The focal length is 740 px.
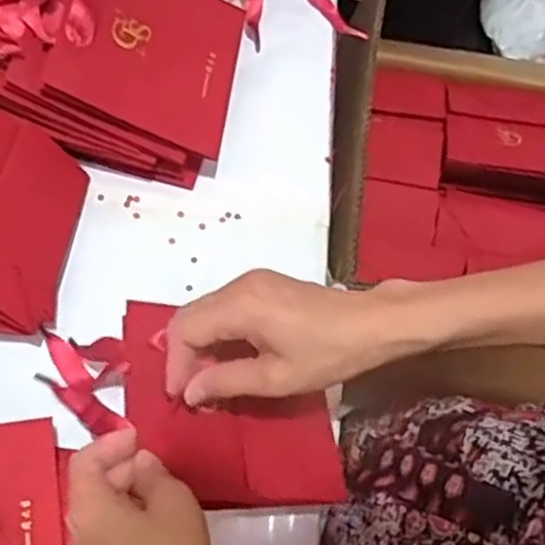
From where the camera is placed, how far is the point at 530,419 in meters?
0.501

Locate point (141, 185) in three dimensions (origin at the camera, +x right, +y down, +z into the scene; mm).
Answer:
(-103, -68, 578)

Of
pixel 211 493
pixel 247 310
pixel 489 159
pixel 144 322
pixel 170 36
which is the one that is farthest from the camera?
pixel 489 159

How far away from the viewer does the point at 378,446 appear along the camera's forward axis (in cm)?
53.4

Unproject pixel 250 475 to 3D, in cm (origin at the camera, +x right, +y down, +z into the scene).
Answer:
(-1.4, 12.7, 46.2)

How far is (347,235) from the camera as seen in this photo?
0.628 meters

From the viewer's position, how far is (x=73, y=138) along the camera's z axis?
0.542 metres

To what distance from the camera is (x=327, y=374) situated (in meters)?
0.411

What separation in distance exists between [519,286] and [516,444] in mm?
108

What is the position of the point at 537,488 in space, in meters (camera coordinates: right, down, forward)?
(0.146, 0.119, 0.418)

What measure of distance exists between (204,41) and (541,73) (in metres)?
0.521

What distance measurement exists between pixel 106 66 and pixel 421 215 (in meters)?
0.426

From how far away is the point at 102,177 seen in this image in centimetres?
57.3

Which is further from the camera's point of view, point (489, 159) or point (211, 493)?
point (489, 159)

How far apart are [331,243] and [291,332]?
227 millimetres

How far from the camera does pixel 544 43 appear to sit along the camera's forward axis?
3.515 ft

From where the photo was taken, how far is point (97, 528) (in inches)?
14.33

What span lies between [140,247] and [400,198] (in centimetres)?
37.3

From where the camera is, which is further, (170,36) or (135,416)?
(170,36)

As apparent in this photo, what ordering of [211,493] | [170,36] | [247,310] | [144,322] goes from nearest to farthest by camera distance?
[247,310], [211,493], [144,322], [170,36]

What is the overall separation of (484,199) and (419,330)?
496mm

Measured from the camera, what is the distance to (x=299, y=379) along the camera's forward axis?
1.354ft
